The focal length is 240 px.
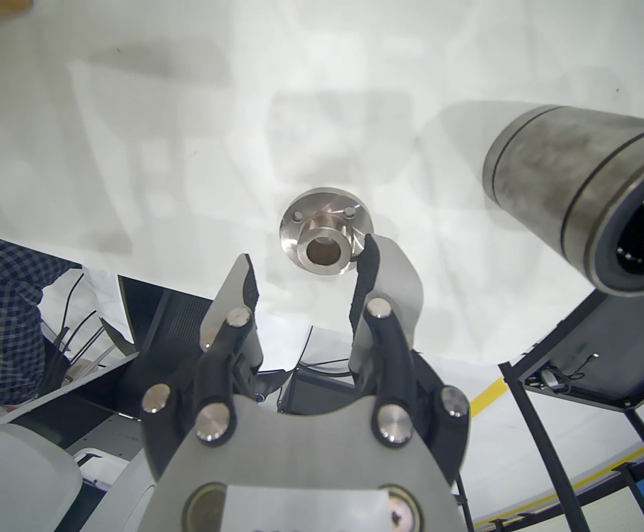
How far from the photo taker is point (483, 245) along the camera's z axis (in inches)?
5.40

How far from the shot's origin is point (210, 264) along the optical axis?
17.6 centimetres

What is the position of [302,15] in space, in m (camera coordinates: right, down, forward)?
(-0.005, -0.100, 0.093)

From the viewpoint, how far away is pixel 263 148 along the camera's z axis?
0.126 metres

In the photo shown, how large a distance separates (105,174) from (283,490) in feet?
0.624

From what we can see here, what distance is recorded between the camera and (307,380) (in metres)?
1.145

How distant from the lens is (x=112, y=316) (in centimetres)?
61.0

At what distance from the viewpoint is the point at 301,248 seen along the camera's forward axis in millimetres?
123

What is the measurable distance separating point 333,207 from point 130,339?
76.7 cm

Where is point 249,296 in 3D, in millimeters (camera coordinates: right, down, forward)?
(-28, 17, 104)

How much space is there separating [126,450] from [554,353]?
2.738 ft

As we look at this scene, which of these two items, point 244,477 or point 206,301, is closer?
point 244,477

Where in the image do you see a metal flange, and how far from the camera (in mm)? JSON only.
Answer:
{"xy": [322, 221], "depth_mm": 127}

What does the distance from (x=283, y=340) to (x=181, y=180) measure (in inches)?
19.80

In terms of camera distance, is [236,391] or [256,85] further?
[256,85]

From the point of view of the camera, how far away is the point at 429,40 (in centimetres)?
9.1

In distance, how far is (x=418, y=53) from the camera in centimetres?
9.5

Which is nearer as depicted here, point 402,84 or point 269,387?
point 402,84
